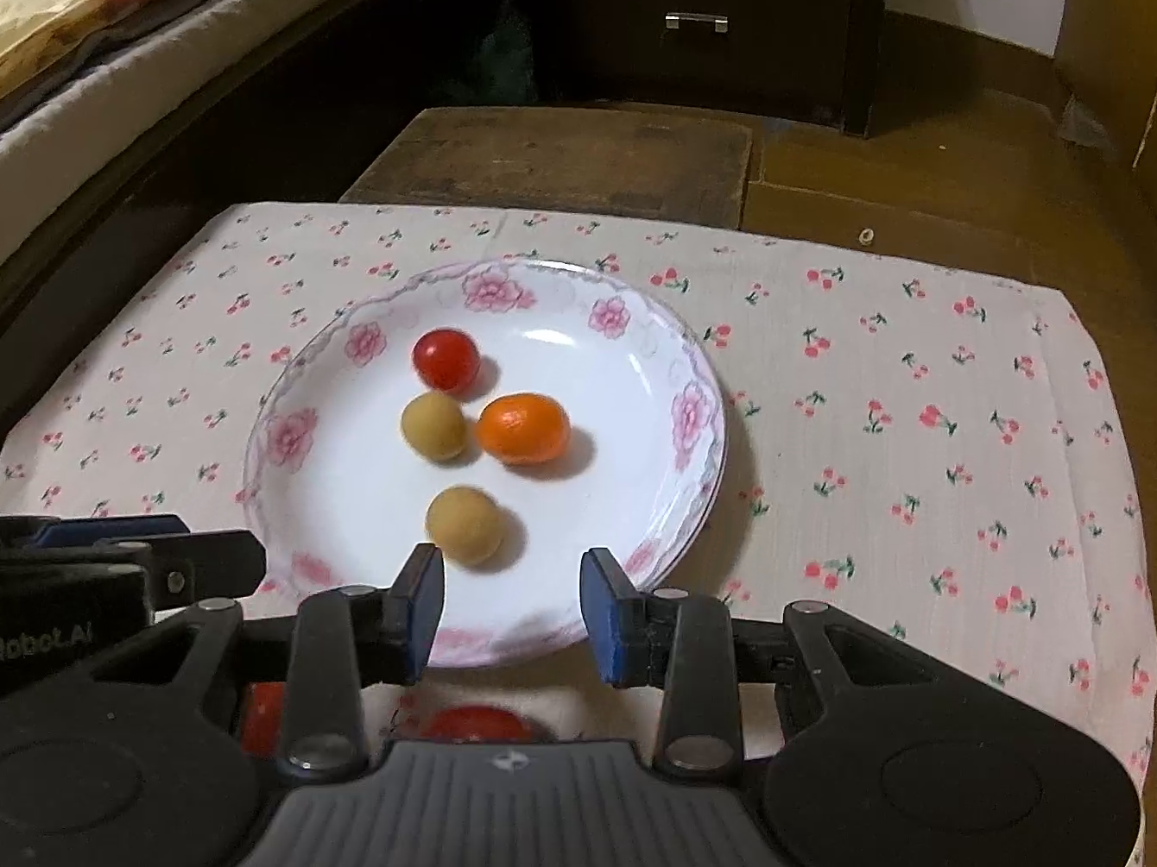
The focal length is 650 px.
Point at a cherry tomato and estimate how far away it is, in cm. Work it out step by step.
Pixel: (443, 355)
Edges: (412, 361), (479, 361)
Size in pixels = 479 - 412 = 67 px
Physical size ~ 2.9 cm
Distance = focal length * physical size / size in pixels = 650 * 2.9 / 67 = 28.1 cm
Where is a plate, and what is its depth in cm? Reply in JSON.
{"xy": [338, 496], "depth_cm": 25.9}
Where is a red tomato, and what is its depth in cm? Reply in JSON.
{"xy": [471, 721], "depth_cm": 18.2}
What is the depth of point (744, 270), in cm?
30.7
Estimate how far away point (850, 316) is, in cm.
28.1
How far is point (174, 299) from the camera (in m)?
0.38
